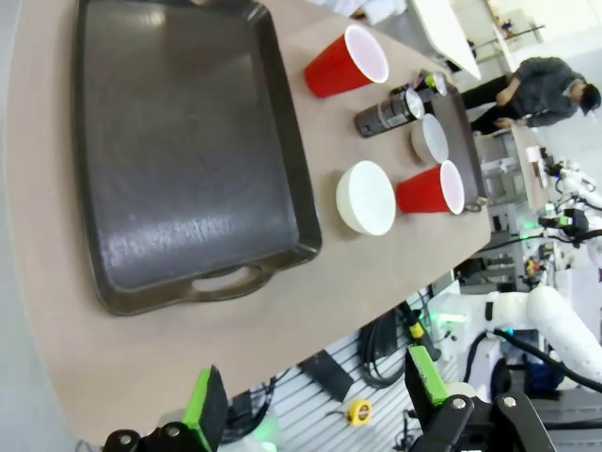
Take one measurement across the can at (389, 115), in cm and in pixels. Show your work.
Physical span ≈ 4.7 cm
Opposite edges: (384, 100), (394, 127)
Apparent span = sqrt((394 - 384)^2 + (127 - 100)^2) = 29 px
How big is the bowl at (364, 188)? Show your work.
Physical span ≈ 11.1 cm
Opposite edges: (365, 161), (365, 234)
Apparent span = 234 - 161 = 73 px
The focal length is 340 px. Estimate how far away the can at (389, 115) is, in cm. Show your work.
Depth = focal length * physical span / apparent span = 340 * 4.7 / 29 = 55.1 cm
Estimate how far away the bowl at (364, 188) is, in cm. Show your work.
Depth = focal length * physical span / apparent span = 340 * 11.1 / 73 = 51.7 cm
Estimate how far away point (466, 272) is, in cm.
286.2
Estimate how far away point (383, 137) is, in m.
0.638
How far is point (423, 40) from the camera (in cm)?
103.7
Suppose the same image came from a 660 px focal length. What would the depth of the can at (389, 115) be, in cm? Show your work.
Depth = focal length * physical span / apparent span = 660 * 4.7 / 29 = 107.0 cm
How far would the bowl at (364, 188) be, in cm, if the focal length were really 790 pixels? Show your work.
Depth = focal length * physical span / apparent span = 790 * 11.1 / 73 = 120.1 cm
